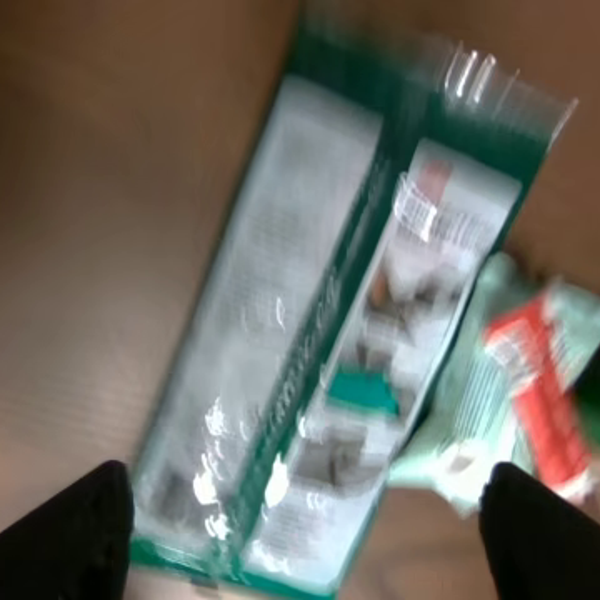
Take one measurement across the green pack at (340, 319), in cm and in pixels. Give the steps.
Actual size ≈ 12.9 cm
Edge pixels: (210, 271), (441, 357)
Size in the image = √((441 - 210)² + (357 - 271)²) = 246 px
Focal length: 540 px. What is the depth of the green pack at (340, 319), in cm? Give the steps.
Depth = focal length · actual size / size in the image = 540 · 12.9 / 246 = 28.3 cm
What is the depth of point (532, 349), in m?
0.27
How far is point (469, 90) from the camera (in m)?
0.27
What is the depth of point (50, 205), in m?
0.26
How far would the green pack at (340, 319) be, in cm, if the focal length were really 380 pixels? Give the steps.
Depth = focal length · actual size / size in the image = 380 · 12.9 / 246 = 19.9 cm
